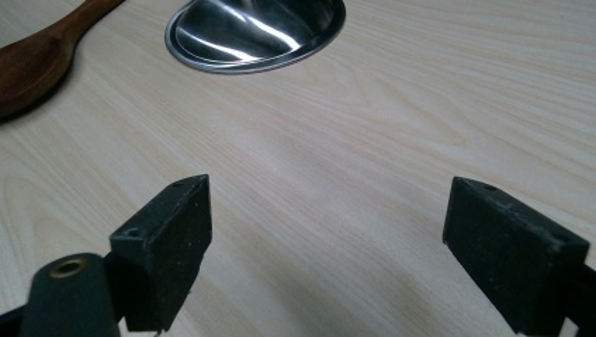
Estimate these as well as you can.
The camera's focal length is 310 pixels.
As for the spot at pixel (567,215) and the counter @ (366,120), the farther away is the counter @ (366,120).
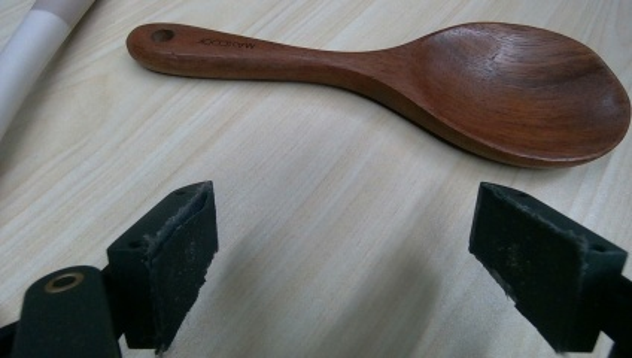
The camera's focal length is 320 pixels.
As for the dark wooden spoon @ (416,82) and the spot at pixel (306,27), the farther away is the spot at pixel (306,27).
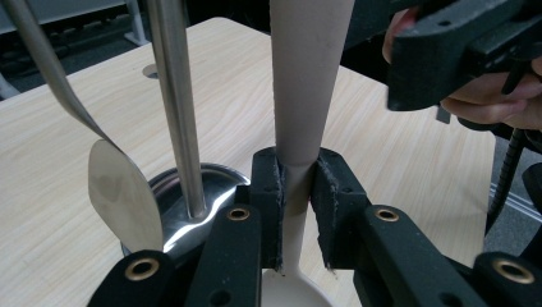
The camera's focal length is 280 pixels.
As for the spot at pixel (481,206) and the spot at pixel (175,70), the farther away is the spot at pixel (481,206).
